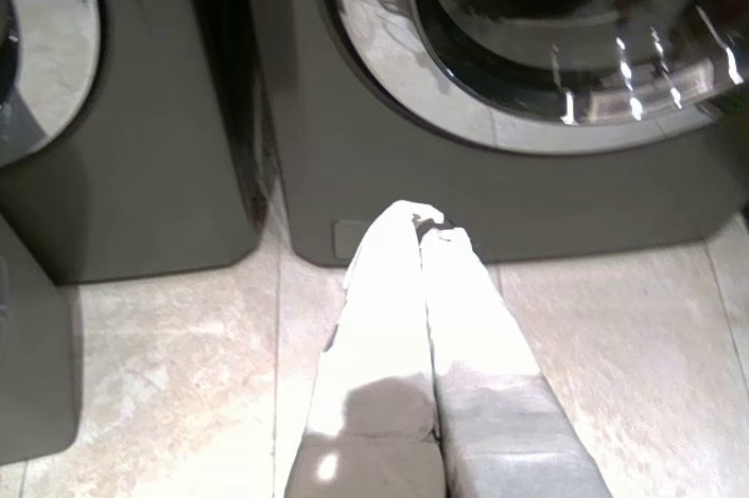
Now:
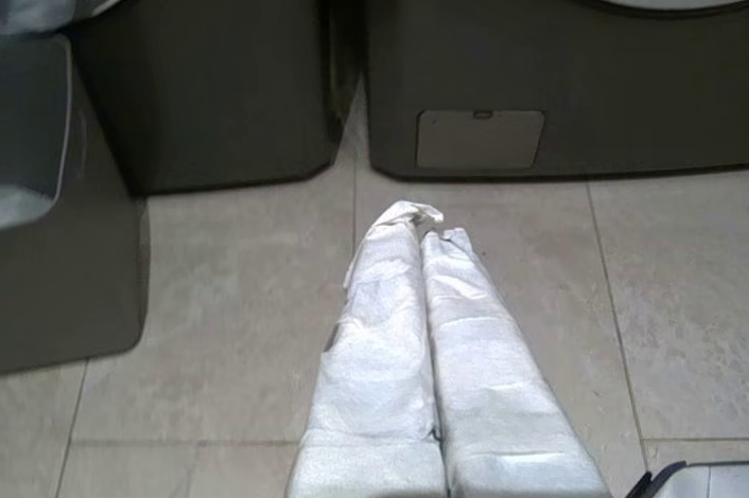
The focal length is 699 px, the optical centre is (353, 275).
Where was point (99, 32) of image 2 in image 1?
[16, 175]
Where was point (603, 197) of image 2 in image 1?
[511, 282]
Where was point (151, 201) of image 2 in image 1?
[82, 290]
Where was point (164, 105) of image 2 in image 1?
[87, 223]
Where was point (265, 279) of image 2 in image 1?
[194, 372]
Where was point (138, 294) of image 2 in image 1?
[72, 395]
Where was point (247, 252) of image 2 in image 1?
[176, 345]
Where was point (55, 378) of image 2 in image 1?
out of view
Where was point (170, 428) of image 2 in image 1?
out of view
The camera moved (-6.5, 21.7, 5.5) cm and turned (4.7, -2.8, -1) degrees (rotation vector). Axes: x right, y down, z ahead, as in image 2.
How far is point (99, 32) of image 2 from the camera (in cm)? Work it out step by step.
Match in image 1: (16, 175)
Lens distortion: small
Without the rotation = (16, 175) rotated by (-4.7, 2.8, 1) degrees = (61, 229)
Parallax in y = 229 - 32 = 197 px
Pixels from centre = 229 - 275 = -46 px
Depth = (focal length × move down - pixels from centre × move ahead) / parallax = (699 × 21.7 - (-46) × 5.5) / 197 = (15168.3 - (-253)) / 197 = 15421.3 / 197 = 78.3 cm
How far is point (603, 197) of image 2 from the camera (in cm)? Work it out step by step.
Match in image 1: (511, 282)
Lens distortion: small
Without the rotation = (511, 282) rotated by (-4.7, 2.8, 1) degrees = (547, 343)
Parallax in y = 343 - 197 = 146 px
Pixels from centre = 343 - 275 = 68 px
Depth = (focal length × move down - pixels from centre × move ahead) / parallax = (699 × 21.7 - 68 × 5.5) / 146 = (15168.3 - 374) / 146 = 14794.3 / 146 = 101.3 cm
